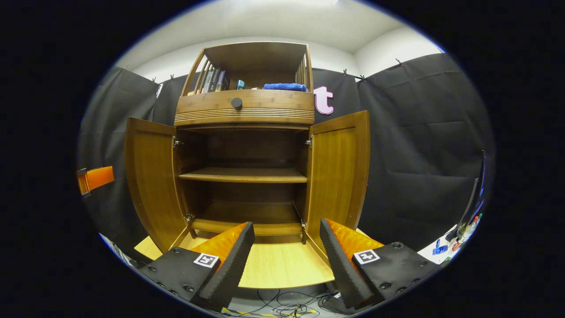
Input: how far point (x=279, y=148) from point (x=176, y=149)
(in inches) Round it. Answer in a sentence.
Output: It comes to 23 inches.
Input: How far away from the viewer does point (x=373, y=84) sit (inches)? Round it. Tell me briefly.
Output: Estimated at 37 inches.
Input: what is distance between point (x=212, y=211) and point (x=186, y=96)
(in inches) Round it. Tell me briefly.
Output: Around 28 inches.
